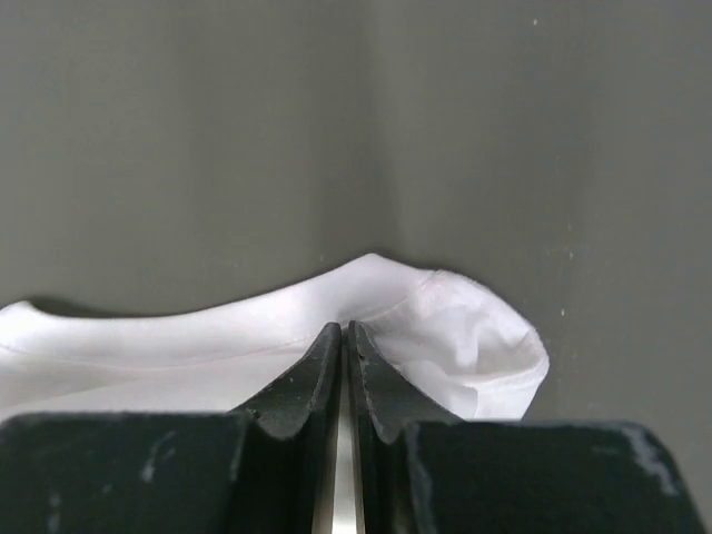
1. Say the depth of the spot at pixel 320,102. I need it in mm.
135 millimeters
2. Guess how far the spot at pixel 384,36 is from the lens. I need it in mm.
128 millimeters
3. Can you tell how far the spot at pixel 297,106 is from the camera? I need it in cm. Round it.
14 centimeters
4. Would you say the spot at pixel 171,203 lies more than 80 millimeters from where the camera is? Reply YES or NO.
YES
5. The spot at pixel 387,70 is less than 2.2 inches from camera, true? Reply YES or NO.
NO
